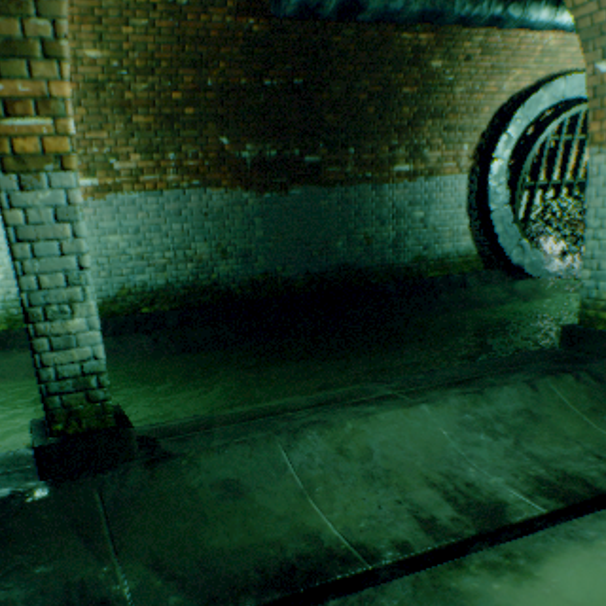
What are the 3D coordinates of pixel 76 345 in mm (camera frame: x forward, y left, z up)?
(3745, 1412, -288)

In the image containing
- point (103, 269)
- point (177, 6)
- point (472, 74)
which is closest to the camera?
point (177, 6)

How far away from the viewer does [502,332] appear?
948 cm

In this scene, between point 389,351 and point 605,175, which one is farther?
point 389,351

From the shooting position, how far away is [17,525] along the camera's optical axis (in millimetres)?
3289

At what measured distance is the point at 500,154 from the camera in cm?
1091

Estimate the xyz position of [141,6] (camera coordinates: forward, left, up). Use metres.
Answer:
(7.78, 1.90, 3.33)

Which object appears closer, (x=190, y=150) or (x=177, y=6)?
(x=177, y=6)

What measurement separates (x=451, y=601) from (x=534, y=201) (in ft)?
32.9

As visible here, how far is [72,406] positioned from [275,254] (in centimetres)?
614

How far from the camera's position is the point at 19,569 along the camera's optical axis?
305 cm

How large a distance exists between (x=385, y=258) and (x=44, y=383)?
24.8 feet

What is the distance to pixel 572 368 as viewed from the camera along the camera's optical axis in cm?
550

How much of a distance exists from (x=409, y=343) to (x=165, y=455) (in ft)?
18.8

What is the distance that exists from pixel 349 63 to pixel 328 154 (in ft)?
4.01

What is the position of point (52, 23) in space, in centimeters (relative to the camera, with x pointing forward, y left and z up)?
(351, 133, 143)

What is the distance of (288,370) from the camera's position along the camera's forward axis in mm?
7939

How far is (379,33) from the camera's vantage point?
9.29 meters

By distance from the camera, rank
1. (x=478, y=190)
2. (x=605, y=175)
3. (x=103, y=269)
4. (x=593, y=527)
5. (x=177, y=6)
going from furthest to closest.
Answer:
(x=478, y=190) > (x=103, y=269) > (x=177, y=6) > (x=605, y=175) > (x=593, y=527)

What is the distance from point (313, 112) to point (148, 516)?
7343mm

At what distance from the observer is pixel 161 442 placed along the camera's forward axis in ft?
13.8

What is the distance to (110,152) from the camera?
846 cm

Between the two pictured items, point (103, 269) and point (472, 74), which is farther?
point (472, 74)
